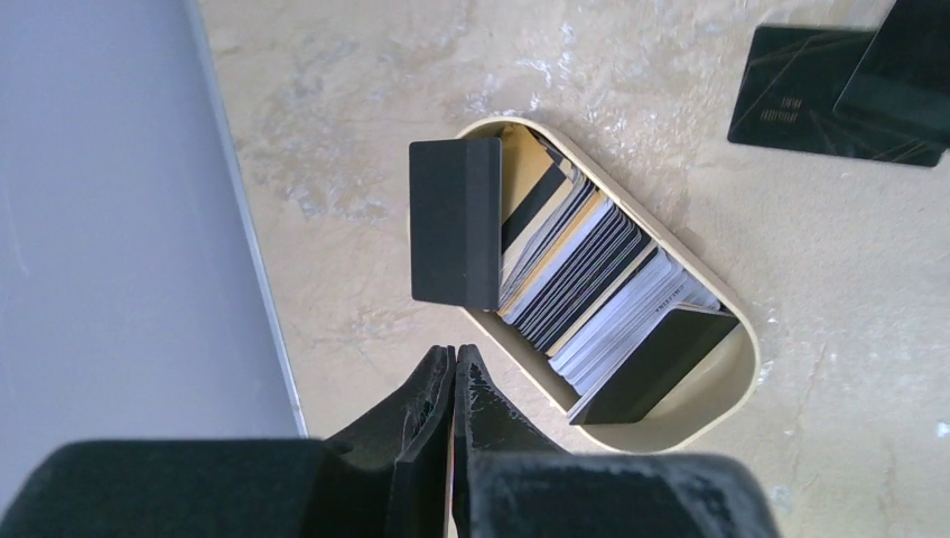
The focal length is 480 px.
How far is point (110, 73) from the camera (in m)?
0.324
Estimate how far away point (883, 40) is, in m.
0.205
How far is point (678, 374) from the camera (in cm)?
24.5
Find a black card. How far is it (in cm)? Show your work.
Pixel: (802, 58)
Edges: (834, 155), (849, 31)
Apparent size = √((849 - 834)² + (155 - 31)²) = 125 px
True size ≈ 5.3 cm
Depth = focal length × true size / apparent size = 480 × 5.3 / 125 = 20.4 cm
